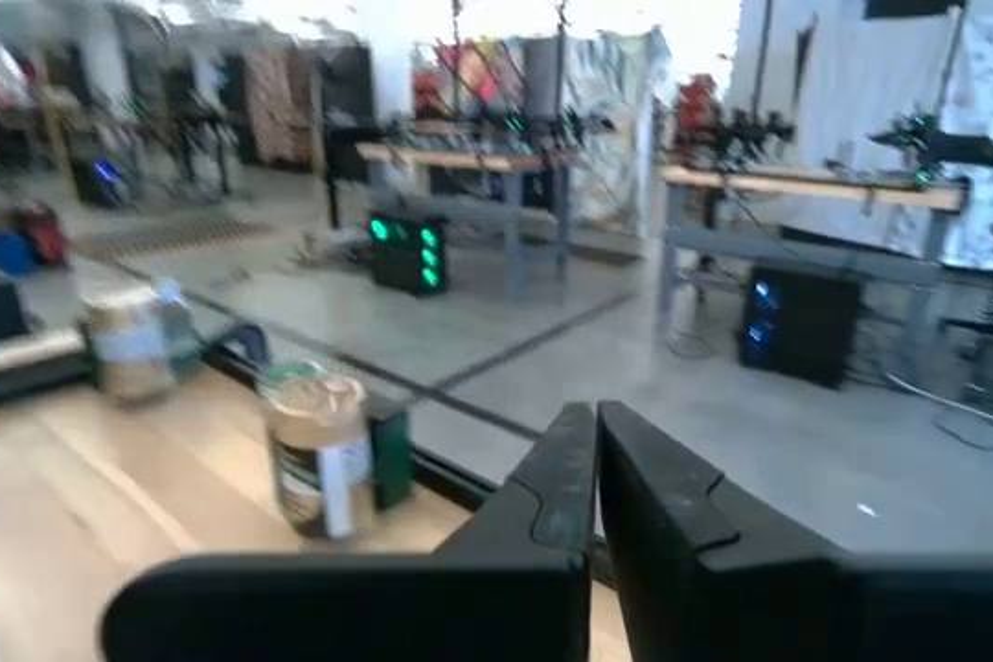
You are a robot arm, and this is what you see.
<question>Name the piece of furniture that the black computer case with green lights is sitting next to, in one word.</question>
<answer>table</answer>
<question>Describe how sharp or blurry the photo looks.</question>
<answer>blurry</answer>
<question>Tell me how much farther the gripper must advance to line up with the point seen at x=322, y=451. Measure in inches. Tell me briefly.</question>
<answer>Something like 9.3 inches.</answer>
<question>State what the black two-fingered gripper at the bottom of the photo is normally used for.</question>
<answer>grasping objects</answer>
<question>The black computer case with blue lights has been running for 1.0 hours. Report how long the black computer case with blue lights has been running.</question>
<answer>1.0 hours</answer>
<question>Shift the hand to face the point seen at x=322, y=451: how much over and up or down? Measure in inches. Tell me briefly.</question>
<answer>You'd go 5.7 inches left and 6.0 inches down.</answer>
